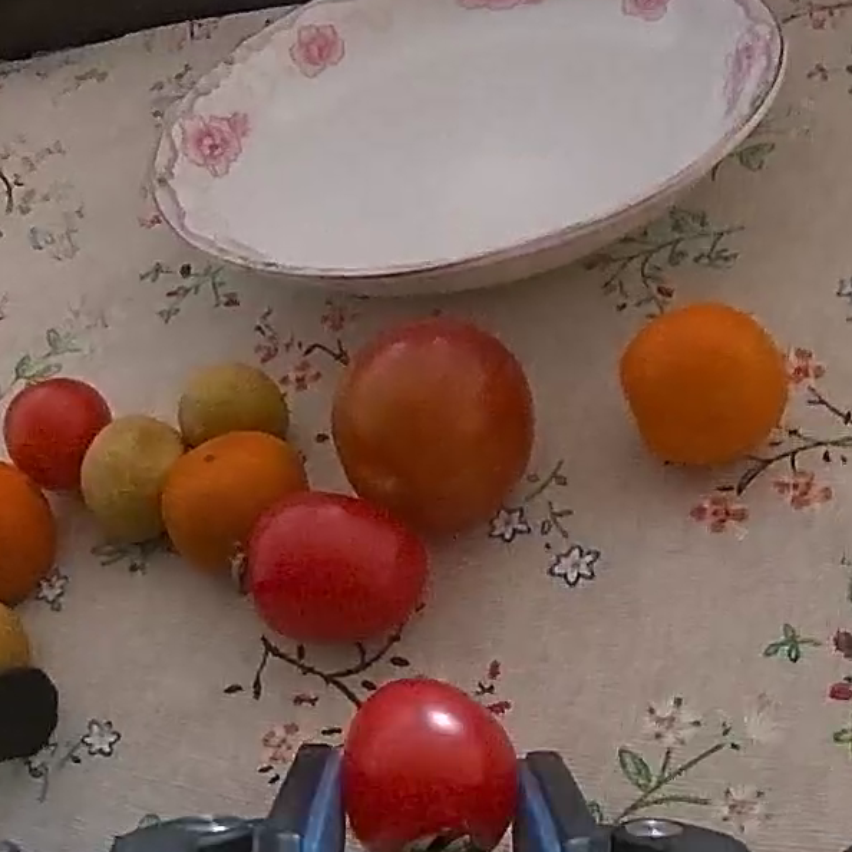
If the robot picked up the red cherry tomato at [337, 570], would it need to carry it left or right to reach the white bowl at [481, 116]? right
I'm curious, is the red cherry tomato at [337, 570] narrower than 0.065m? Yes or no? yes
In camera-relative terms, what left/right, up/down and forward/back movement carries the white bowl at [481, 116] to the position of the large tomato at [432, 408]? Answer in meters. left: 0.016m, then down: 0.104m, then back: 0.110m
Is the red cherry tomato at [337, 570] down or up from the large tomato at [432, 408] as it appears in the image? down
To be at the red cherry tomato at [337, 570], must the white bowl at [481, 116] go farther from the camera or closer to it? closer
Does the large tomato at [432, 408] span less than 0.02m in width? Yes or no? no
